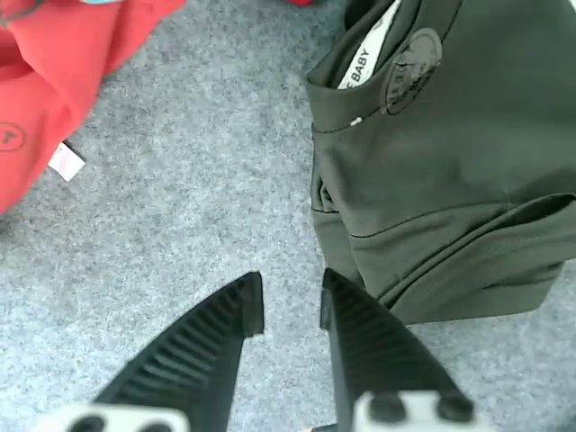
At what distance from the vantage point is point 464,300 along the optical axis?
217 millimetres

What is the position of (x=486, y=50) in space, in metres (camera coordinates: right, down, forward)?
(0.083, -0.069, 0.170)

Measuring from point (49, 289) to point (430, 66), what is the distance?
22.2 centimetres

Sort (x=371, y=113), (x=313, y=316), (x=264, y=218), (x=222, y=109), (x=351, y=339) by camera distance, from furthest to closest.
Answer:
(x=313, y=316) → (x=264, y=218) → (x=222, y=109) → (x=371, y=113) → (x=351, y=339)

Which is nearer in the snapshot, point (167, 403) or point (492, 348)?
point (167, 403)

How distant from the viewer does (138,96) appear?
187 mm

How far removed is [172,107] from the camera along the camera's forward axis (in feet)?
0.62

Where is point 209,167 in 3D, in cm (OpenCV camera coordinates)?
(-3.8, -2.4, 19.9)

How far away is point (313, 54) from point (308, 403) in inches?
7.92

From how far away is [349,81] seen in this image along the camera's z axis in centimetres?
15.7

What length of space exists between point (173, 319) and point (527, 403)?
0.23 metres

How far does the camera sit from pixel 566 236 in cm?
19.9

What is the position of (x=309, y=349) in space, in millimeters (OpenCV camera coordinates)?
(13, 78, 240)

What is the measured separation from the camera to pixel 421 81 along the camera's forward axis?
168 mm

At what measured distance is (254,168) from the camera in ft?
0.66

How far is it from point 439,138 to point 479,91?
25 mm

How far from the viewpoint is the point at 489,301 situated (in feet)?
0.71

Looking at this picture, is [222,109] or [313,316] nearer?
[222,109]

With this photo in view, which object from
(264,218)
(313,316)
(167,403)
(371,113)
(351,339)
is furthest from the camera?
(313,316)

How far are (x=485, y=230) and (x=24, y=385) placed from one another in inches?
10.96

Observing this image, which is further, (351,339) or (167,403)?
(351,339)

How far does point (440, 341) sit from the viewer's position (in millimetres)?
240
